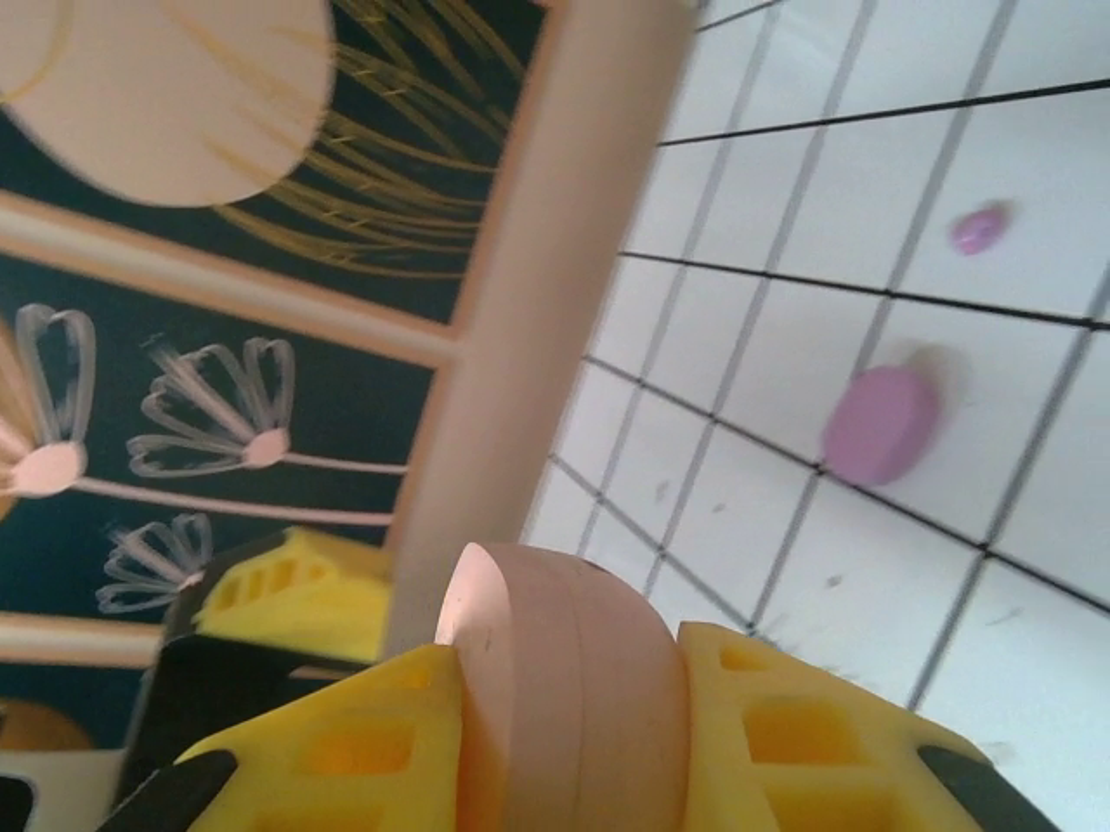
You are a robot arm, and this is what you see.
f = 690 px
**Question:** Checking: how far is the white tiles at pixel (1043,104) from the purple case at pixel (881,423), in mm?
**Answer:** 160 mm

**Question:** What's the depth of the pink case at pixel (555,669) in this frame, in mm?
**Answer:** 75 mm

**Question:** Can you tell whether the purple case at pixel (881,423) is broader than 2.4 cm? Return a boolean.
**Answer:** true

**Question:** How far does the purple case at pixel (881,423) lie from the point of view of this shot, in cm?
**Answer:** 31.8 cm

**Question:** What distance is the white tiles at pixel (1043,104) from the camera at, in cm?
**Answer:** 30.7 cm

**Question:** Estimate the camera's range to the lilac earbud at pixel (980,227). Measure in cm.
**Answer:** 31.4 cm

